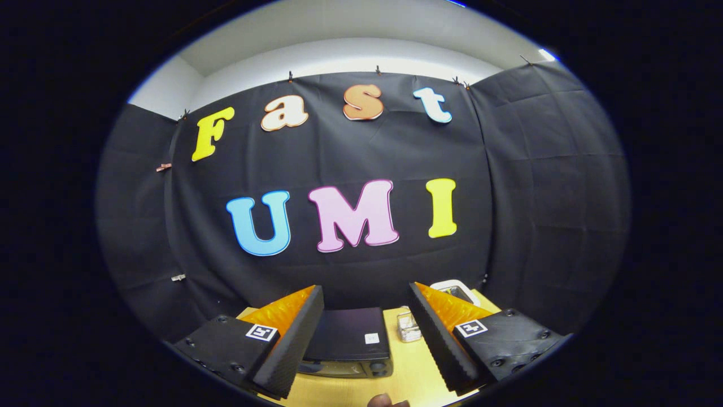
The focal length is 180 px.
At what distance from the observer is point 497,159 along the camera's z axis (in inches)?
31.66

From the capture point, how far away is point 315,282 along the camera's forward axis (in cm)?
81.6

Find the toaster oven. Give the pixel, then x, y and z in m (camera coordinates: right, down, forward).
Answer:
(347,338), at (-0.045, 0.336, 0.324)

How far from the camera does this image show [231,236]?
75.4 centimetres

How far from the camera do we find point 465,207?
34.39 inches

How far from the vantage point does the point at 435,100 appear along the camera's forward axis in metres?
0.832

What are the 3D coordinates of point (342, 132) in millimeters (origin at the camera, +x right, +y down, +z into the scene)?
(-115, -417, 785)

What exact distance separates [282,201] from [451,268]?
3.074 feet

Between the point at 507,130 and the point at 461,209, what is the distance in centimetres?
59.1

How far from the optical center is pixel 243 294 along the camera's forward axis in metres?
0.760

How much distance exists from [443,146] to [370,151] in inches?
15.18

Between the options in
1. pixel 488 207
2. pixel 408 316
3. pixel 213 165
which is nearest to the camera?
pixel 408 316

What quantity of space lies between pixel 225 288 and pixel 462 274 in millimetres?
1362

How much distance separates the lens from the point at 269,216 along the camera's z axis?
2.539ft

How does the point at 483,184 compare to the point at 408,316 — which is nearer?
the point at 408,316

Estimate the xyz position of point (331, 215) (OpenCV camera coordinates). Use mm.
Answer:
(-156, 21, 805)

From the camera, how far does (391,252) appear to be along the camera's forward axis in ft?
2.768
